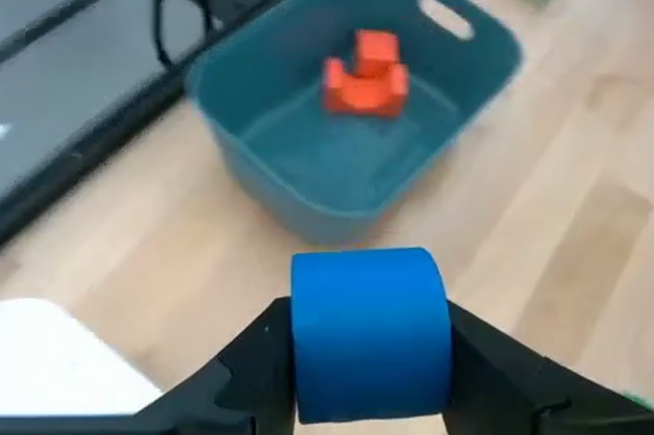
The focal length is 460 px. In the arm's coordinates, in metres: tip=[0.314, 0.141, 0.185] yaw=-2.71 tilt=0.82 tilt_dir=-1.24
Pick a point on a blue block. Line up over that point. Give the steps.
Blue block: at (371, 334)
Spot straight below the gripper: (364, 320)
Error right in the picture ≈ -0.003 m
Error up in the picture ≈ -0.010 m
Picture right, in the arm's axes = (cos(yaw), sin(yaw)) = (cos(-2.71), sin(-2.71)) = (-0.908, -0.418)
Picture up, in the arm's axes = (-sin(yaw), cos(yaw)) = (0.418, -0.908)
Move = error right × picture right + error up × picture up = -0.003 × (-0.908, -0.418) + (-0.010) × (0.418, -0.908) = (-0.001, 0.010) m
Goal = tip + move = (0.314, 0.141) + (-0.001, 0.010) = (0.313, 0.151) m
Length of the move = √((-0.001)² + 0.010²) = 0.010 m
Lined up before moving (within 0.02 m)? 0.010 < 0.02, so yes
